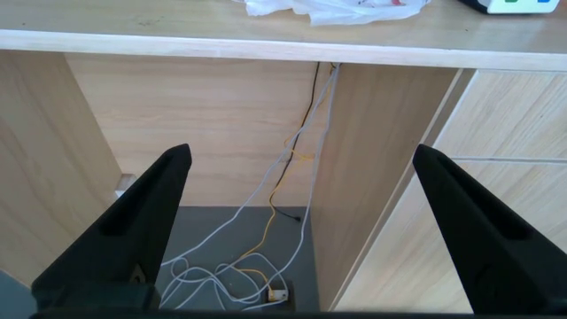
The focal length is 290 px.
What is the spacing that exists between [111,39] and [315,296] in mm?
1050

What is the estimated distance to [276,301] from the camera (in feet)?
3.45

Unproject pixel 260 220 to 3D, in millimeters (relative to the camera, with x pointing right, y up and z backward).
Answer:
(-95, -232, -1250)

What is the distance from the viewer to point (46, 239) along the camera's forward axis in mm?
761

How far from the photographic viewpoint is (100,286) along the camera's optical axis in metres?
0.06

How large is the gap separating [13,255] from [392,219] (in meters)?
0.83

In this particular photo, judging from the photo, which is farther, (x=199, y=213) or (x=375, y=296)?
(x=199, y=213)

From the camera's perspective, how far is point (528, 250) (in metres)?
0.08

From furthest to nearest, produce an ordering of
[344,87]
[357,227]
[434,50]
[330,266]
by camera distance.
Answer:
[330,266]
[344,87]
[357,227]
[434,50]

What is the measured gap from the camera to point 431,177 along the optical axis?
0.390 ft

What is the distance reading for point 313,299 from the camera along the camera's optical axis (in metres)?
1.07

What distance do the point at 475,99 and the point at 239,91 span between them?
673 millimetres

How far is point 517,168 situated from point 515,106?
0.410ft

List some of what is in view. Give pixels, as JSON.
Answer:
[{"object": "cables", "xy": [262, 254]}]

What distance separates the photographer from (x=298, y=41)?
0.25 m

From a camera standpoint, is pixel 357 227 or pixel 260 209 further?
pixel 260 209

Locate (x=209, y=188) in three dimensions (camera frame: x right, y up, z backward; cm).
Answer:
(-30.1, -9.2, -119.7)

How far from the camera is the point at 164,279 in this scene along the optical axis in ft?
3.64
